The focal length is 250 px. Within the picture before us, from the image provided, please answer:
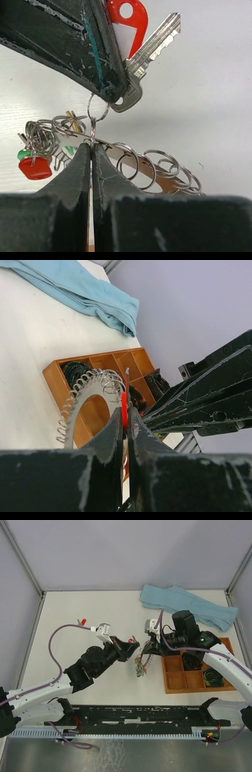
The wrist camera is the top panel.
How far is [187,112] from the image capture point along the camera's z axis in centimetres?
39.4

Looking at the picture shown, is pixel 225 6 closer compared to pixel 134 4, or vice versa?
pixel 134 4

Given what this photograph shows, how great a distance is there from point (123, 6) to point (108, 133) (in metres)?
0.272

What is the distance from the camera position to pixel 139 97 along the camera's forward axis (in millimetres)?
124

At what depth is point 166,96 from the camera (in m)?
0.396

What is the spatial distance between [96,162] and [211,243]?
79 mm

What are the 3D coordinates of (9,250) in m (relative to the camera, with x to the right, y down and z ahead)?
(-0.014, 0.015, 0.029)

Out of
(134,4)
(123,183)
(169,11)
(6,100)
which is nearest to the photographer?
(123,183)

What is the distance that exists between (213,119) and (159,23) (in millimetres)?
178

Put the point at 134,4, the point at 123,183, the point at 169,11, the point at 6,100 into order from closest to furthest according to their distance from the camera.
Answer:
the point at 123,183, the point at 134,4, the point at 6,100, the point at 169,11

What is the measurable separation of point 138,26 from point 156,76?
29.4cm

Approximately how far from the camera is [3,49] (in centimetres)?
38.3

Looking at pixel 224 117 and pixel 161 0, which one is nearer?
pixel 224 117

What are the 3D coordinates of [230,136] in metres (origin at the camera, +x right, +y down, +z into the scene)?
(0.153, 0.015, 0.394)

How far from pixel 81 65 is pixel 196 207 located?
95 mm

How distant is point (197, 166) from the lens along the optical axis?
37.9 centimetres

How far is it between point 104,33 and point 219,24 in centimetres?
38.6

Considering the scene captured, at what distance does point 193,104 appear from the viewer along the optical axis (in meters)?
0.398

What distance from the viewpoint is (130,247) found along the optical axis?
3.2cm

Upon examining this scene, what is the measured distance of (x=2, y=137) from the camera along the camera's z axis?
13.99 inches

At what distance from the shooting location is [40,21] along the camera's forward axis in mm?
110

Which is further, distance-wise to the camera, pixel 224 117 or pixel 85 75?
pixel 224 117

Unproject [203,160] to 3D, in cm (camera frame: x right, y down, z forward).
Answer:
(11.1, 4.9, 38.2)
